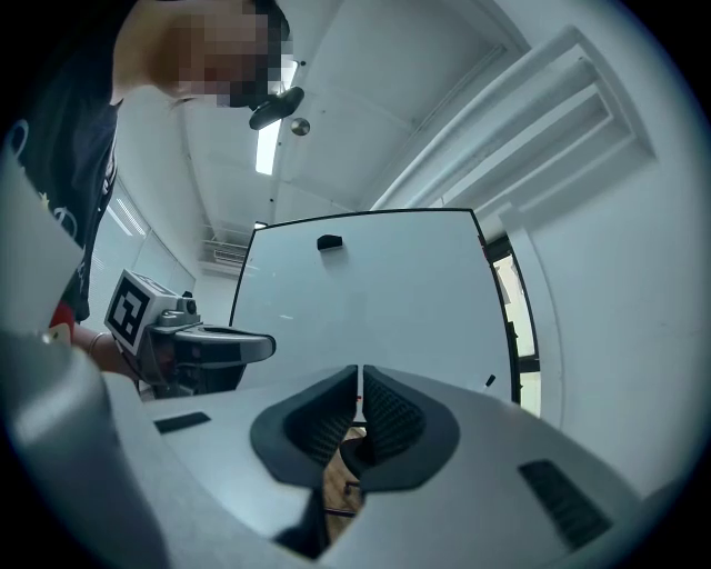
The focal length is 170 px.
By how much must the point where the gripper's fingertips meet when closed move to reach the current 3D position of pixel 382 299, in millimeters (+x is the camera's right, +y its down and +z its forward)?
(104, 7, 533)

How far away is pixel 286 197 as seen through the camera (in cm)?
252.4

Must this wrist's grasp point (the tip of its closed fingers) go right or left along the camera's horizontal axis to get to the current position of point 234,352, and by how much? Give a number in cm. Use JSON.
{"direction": "left", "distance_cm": 11.9}

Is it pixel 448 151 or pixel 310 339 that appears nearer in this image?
pixel 310 339

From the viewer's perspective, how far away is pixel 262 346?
0.17 metres

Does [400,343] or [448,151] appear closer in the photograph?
[400,343]

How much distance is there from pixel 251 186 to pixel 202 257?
2762mm

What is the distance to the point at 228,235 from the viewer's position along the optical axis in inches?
130.75

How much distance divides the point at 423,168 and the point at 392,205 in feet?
1.11

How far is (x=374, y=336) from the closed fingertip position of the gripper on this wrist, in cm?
51.4

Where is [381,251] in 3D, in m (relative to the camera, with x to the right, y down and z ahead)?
(0.104, -0.139, 0.712)

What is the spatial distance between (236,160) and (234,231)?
5.970 ft

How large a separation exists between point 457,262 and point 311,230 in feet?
2.29

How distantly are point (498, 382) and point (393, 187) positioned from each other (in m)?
1.17

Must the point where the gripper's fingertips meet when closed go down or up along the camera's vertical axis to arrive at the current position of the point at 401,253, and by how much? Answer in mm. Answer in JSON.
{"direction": "up", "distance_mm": 181}

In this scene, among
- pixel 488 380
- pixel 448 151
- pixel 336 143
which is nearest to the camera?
pixel 488 380

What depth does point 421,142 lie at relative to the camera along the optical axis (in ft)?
4.66

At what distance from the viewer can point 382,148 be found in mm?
1749

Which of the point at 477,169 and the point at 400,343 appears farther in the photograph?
the point at 477,169

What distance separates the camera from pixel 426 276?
0.65 metres

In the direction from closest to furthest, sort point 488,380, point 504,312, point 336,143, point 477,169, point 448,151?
point 488,380, point 504,312, point 448,151, point 477,169, point 336,143

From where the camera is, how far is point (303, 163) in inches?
78.00

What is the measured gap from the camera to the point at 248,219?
9.685 feet

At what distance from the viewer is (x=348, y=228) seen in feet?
2.57

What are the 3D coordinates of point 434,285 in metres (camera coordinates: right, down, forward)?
(0.306, 0.004, 0.629)

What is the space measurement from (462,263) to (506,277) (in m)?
0.70

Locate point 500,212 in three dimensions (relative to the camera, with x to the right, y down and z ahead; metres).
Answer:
(0.879, -0.438, 0.803)
